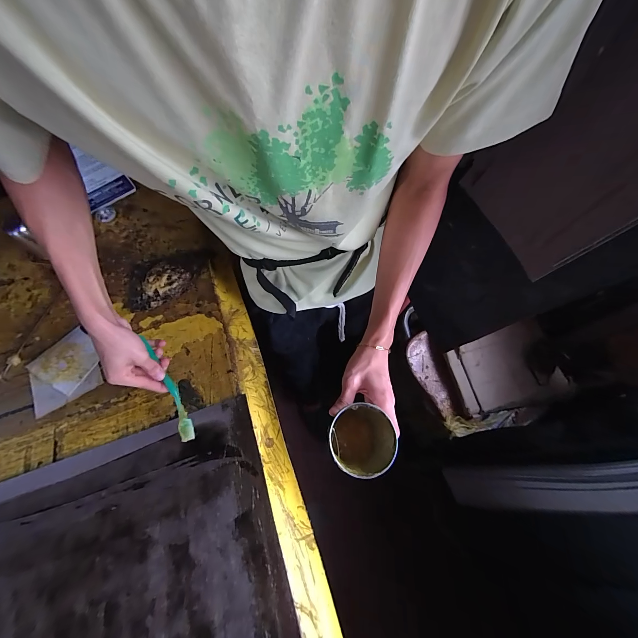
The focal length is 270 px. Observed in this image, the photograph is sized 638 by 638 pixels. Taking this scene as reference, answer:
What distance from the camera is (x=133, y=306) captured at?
559mm

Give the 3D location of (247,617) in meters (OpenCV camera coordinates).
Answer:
(-0.093, 0.392, 0.355)

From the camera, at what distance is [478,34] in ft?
0.517

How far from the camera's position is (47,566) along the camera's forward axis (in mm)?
394

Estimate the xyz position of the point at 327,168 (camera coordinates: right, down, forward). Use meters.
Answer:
(0.007, -0.125, 0.225)

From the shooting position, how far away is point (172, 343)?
52.8cm

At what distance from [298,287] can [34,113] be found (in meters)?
0.370

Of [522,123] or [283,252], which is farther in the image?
[283,252]

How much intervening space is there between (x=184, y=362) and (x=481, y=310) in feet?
1.850

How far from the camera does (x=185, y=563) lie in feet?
1.256

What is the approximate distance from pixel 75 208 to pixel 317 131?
1.087 ft

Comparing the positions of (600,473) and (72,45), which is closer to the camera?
(72,45)

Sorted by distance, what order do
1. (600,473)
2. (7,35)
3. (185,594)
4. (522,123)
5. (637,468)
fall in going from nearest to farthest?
(7,35), (522,123), (185,594), (637,468), (600,473)

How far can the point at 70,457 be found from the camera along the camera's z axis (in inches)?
17.62

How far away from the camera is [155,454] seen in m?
0.441

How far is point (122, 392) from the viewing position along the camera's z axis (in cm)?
49.4

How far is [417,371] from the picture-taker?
806 millimetres

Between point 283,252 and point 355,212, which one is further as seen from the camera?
point 283,252

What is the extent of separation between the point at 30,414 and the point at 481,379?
1.021m

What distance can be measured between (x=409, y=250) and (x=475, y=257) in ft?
0.623

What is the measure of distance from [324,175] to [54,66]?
172 mm

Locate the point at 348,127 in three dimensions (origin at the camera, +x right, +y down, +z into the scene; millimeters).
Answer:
(21, -138, 195)

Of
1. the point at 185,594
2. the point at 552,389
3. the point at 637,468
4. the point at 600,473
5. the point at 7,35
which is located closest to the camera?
the point at 7,35
